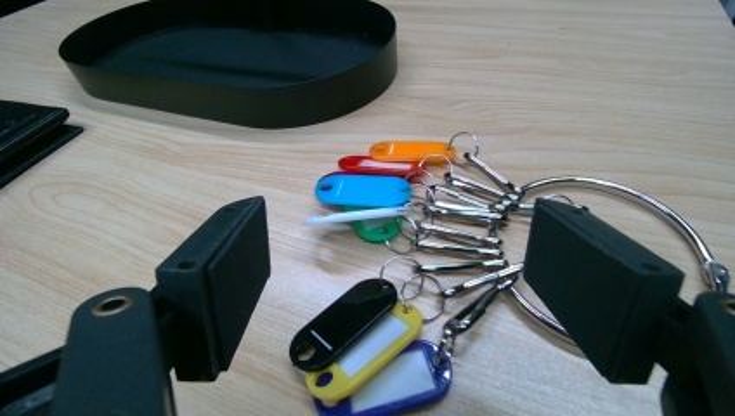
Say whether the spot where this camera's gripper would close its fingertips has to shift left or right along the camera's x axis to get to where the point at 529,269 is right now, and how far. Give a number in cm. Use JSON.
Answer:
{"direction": "right", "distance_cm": 3.4}

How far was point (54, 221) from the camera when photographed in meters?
0.203

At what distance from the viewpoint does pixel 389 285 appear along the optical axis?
5.94 inches

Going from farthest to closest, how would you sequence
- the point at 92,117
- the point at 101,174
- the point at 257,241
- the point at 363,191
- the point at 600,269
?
the point at 92,117 → the point at 101,174 → the point at 363,191 → the point at 257,241 → the point at 600,269

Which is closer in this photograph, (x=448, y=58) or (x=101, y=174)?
(x=101, y=174)

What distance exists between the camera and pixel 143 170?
22.7 centimetres

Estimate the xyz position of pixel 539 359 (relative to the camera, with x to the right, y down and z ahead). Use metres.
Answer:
(0.061, 0.053, 0.130)

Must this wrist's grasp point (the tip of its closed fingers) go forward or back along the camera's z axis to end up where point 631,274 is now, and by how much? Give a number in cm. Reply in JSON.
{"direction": "back", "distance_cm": 4.5}

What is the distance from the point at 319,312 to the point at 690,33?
34.4cm

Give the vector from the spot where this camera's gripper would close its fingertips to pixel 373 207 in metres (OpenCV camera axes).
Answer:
(-0.005, -0.009, 0.062)

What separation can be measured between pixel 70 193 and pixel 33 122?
7.3 cm

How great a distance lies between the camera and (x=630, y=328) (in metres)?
0.069

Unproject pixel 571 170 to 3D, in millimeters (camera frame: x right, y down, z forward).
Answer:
(106, -20, 193)

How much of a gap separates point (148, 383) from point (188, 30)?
0.418 meters

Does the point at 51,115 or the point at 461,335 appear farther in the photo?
the point at 51,115

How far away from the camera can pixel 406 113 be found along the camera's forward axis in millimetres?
243

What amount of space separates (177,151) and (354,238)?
13.9cm

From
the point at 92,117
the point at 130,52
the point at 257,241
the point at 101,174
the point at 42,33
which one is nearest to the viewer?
the point at 257,241

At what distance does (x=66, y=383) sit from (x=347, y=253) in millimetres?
124

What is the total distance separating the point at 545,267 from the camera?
9.2cm

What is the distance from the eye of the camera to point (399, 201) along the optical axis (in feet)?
0.572

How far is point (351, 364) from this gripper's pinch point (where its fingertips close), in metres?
0.050

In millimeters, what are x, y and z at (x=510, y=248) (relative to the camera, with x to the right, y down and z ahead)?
(63, 17, 163)

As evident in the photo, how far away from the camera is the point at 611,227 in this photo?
83 mm

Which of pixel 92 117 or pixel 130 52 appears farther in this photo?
pixel 130 52

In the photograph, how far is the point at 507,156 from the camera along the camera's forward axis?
0.205 m
